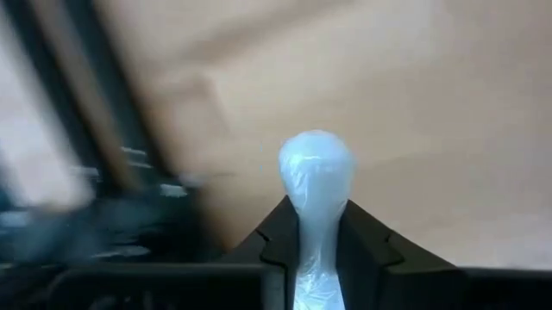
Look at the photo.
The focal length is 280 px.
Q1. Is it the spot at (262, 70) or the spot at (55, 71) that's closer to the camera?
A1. The spot at (262, 70).

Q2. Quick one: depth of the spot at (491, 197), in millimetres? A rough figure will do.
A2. 163 millimeters.

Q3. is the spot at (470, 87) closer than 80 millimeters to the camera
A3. No.

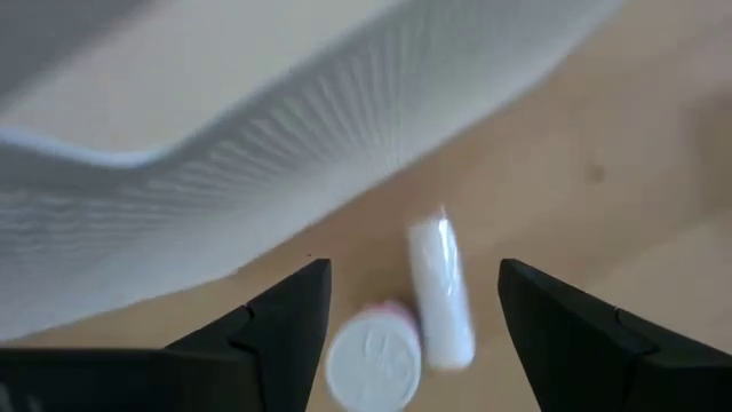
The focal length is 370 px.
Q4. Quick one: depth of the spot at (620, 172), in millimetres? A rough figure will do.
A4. 227 millimeters.

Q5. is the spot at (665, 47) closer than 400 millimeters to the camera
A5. Yes.

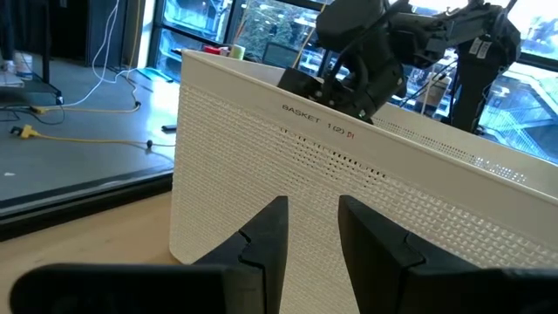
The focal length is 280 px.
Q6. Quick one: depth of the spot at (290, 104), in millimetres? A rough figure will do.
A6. 194 millimeters.

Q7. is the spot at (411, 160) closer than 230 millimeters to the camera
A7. Yes.

